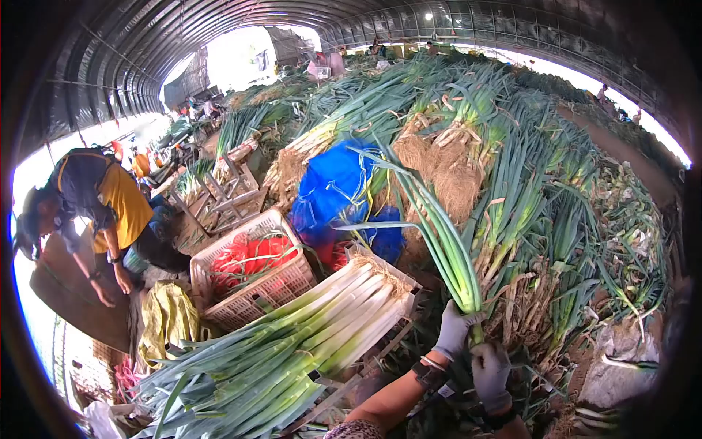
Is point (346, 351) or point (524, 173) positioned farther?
point (524, 173)

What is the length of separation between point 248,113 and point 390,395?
268.6cm

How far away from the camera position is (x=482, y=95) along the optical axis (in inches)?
39.60

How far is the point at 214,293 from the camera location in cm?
89.2

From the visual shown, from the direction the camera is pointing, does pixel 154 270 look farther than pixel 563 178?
Yes

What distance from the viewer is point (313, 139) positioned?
1.273 m

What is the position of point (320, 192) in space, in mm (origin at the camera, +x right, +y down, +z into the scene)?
(-187, -155, 1145)

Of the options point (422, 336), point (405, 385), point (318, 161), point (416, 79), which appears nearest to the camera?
point (405, 385)

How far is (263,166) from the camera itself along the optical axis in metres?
1.379

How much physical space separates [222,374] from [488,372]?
0.555 meters

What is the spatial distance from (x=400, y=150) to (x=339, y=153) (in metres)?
0.318

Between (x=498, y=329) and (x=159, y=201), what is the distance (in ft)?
9.452

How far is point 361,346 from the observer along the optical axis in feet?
1.859

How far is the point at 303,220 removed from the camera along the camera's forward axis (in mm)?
1138

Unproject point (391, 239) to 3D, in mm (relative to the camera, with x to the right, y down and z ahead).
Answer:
(178, 90, 1137)

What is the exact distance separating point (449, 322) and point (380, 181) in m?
0.844

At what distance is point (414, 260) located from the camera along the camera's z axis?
104.6 cm

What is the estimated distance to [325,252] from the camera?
111.6 cm

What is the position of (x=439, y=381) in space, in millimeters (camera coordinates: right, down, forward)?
(149, 288, 311)

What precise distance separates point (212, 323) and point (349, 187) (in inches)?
34.99

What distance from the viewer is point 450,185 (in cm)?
95.4

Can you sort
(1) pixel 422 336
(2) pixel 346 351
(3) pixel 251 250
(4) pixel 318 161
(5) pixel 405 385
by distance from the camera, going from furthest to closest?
(4) pixel 318 161
(3) pixel 251 250
(1) pixel 422 336
(2) pixel 346 351
(5) pixel 405 385

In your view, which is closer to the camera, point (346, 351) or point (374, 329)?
point (346, 351)
